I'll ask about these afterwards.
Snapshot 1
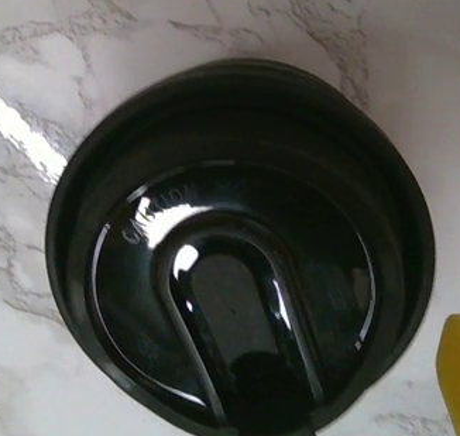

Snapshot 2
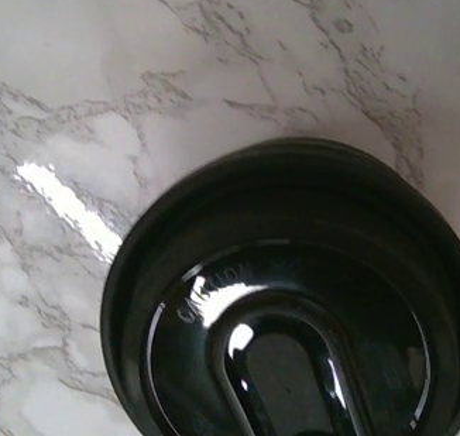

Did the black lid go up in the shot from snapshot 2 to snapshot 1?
yes

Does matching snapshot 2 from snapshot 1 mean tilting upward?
yes

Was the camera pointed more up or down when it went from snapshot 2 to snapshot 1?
down

